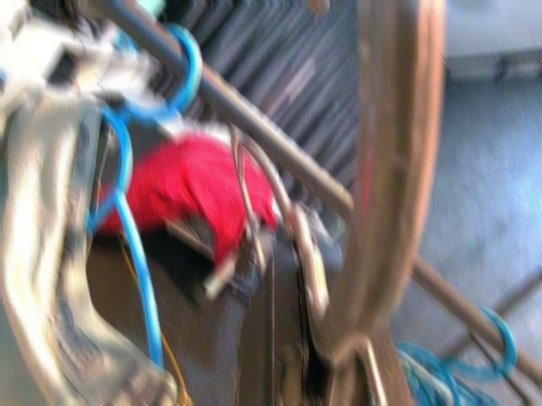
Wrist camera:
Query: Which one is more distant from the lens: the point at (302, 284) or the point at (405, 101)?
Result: The point at (302, 284)
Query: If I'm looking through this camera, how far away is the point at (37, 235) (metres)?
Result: Around 0.177 metres
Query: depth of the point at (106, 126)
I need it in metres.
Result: Around 0.193 metres
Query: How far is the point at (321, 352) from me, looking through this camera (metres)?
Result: Around 0.064 metres
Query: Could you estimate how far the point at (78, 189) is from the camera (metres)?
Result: Around 0.186 metres
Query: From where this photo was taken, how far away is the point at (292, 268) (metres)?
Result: Around 0.080 metres
